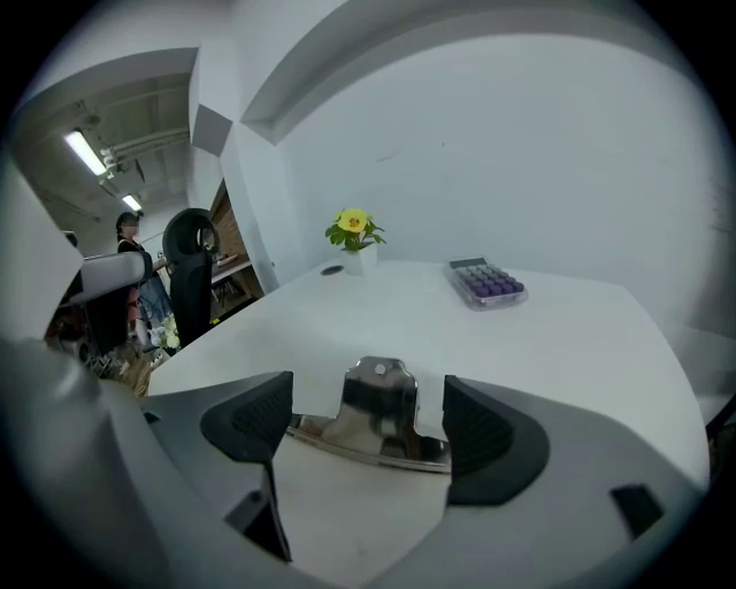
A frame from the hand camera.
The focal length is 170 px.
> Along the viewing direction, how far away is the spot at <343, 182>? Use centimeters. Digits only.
57.0
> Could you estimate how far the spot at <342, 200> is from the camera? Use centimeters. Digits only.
61.4
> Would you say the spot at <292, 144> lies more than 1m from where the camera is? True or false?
false
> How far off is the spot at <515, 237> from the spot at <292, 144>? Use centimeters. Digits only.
92.5
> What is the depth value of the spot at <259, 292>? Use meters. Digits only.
2.123
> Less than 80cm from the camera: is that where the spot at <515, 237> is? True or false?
true
